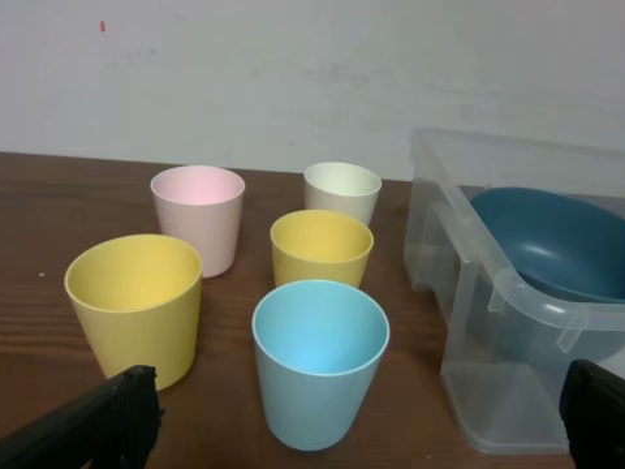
Where along the depth axis is the spot at pixel (246, 100), counting from the camera, in cm?
55.9 cm
Please report the distance between the lens and the spot at pixel (419, 309). I need it in cm.
38.0 cm
How far away from the viewer does the spot at pixel (539, 22) sit, in cm?
51.3 cm
am i right that the spot at pixel (181, 334) is further from camera than the spot at pixel (521, 84)
(yes/no)
no
what is distance between the spot at pixel (521, 84) and the spot at pixel (556, 153)
I need it in cm.
19.6 cm
Which sits in front relative to the camera, the spot at pixel (556, 153) or the spot at pixel (474, 321)?
the spot at pixel (474, 321)
Quick check: how far is the spot at pixel (181, 334) from the spot at pixel (474, 321), in cm?
18.2 cm
The spot at pixel (246, 100) from the spot at pixel (419, 309), distance, in cm?
35.2 cm
